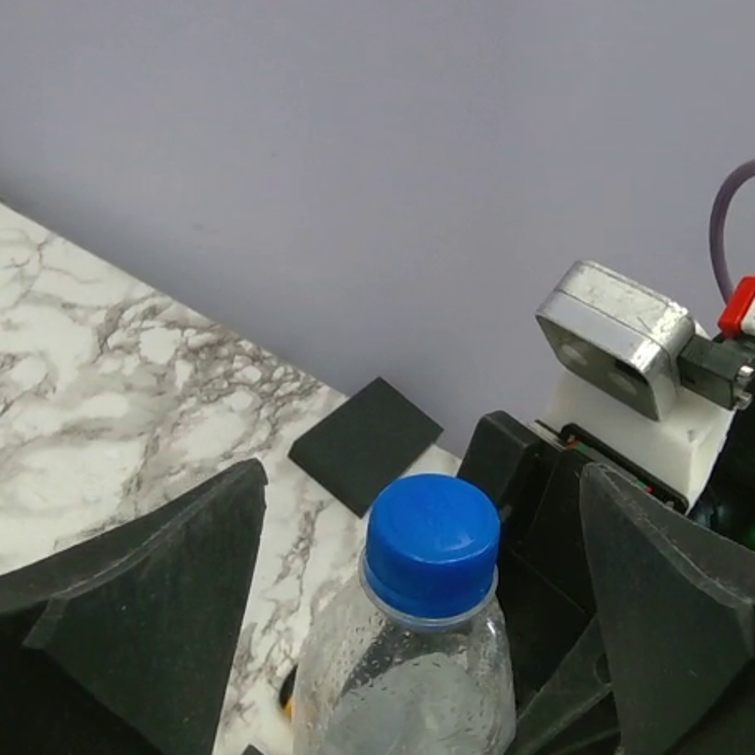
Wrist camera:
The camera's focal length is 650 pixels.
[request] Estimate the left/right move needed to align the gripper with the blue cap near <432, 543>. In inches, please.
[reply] Right: 0.1 inches.
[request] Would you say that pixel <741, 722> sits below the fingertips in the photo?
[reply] Yes.
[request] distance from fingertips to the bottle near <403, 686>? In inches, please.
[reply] 1.9 inches.
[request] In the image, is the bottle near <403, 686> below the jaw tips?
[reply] Yes.
